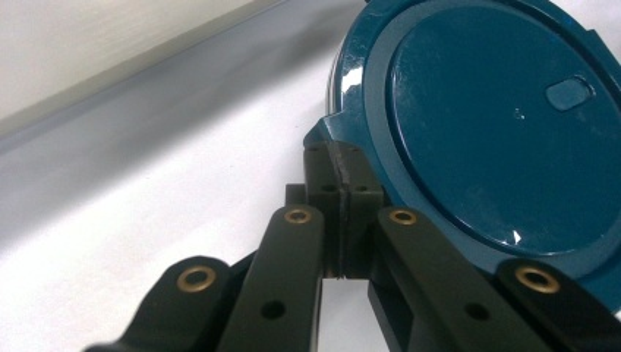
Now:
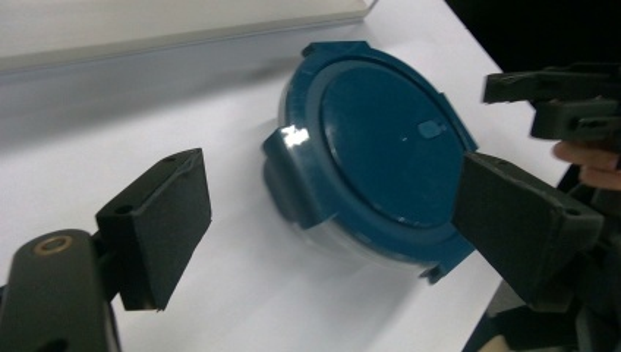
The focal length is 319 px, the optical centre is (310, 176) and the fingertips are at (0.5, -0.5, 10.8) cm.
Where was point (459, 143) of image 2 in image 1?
[618, 111]
